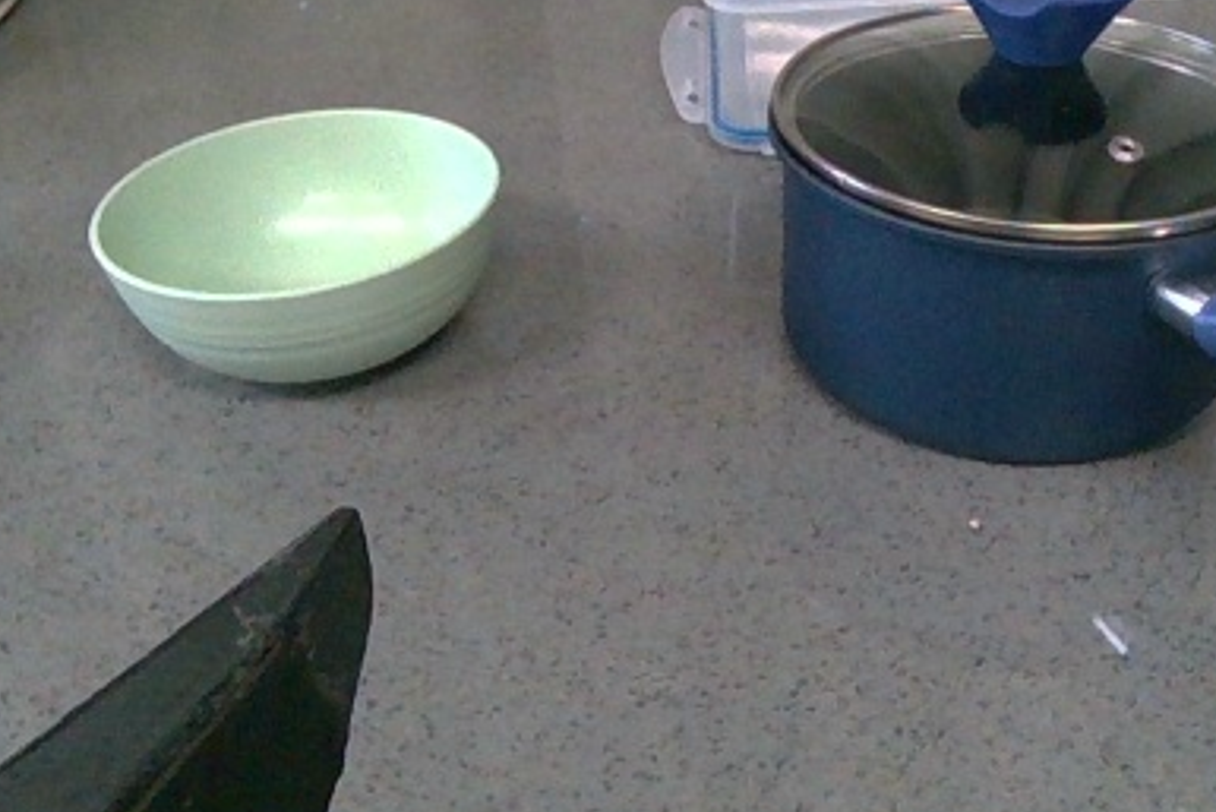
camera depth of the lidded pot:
34.9 cm.
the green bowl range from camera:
48.7 cm.
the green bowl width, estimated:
11.9 cm.
